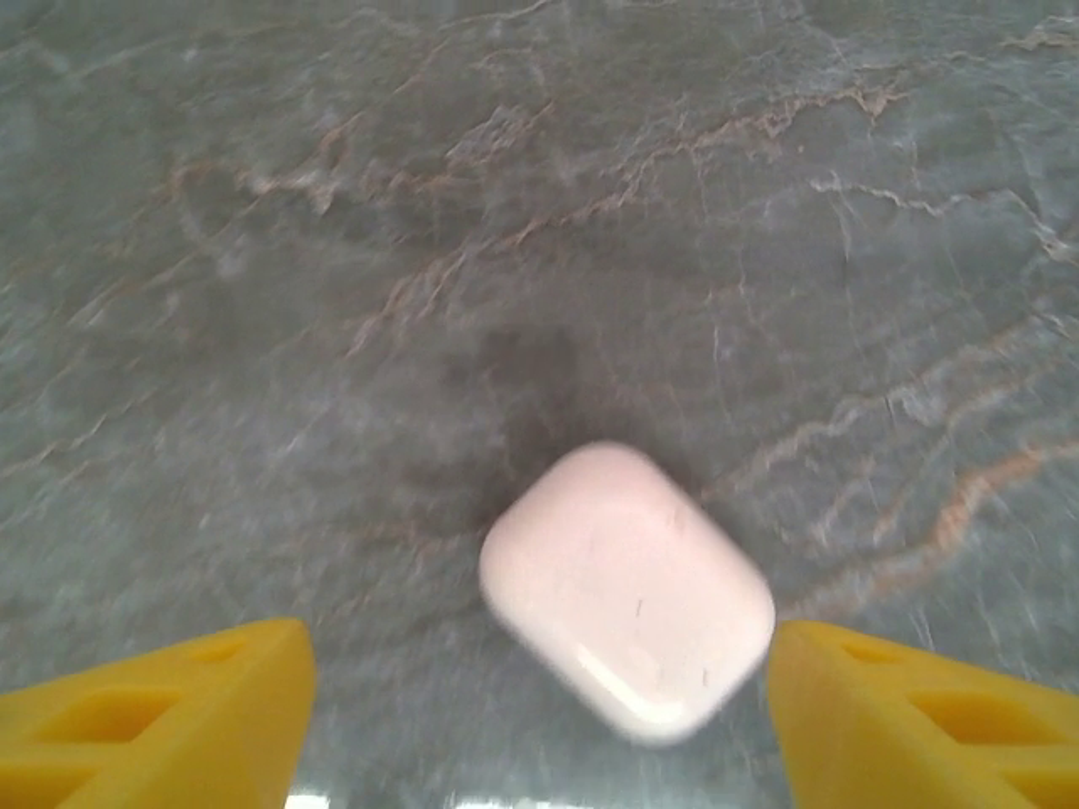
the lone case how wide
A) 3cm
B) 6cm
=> B
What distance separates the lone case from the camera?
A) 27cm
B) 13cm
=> B
